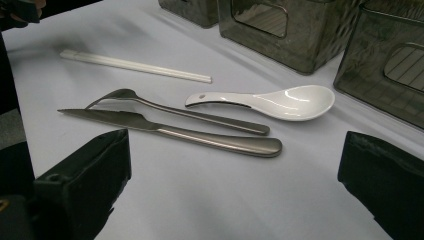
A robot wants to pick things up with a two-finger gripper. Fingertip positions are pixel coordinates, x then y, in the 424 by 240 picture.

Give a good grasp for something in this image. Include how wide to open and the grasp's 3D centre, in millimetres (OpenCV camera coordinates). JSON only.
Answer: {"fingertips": [[246, 123], [257, 91]], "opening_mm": 44, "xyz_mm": [39, -13, 206]}

